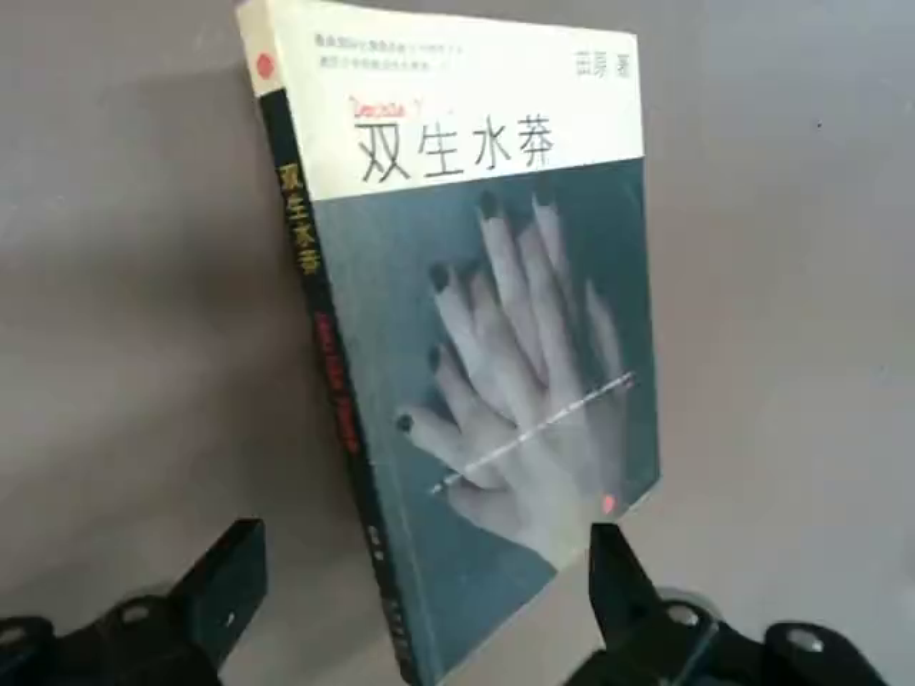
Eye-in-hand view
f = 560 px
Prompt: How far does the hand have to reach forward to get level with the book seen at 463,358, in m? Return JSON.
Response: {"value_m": 0.037}

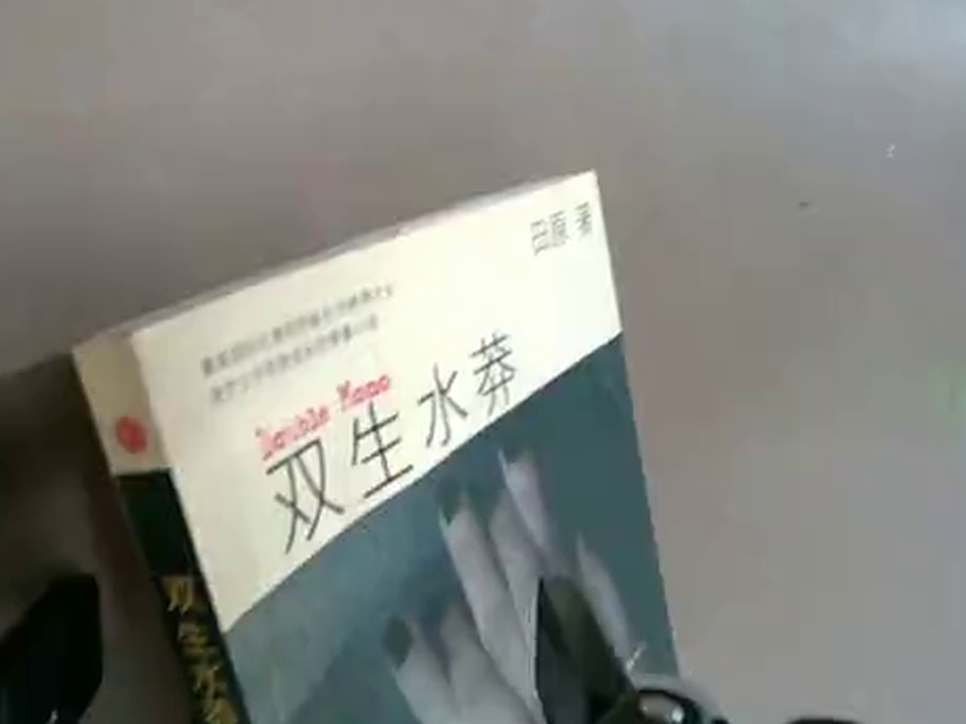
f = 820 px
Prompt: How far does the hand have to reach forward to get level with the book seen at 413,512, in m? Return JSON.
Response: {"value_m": 0.017}

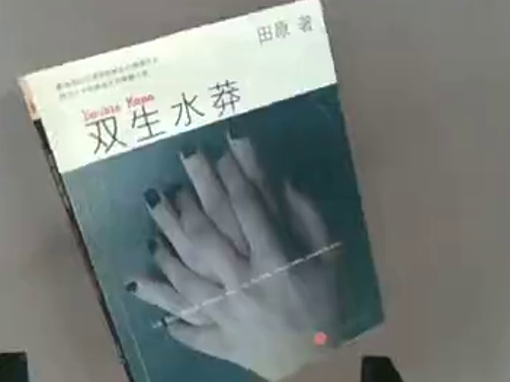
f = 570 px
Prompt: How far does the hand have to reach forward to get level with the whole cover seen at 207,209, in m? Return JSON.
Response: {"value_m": 0.159}

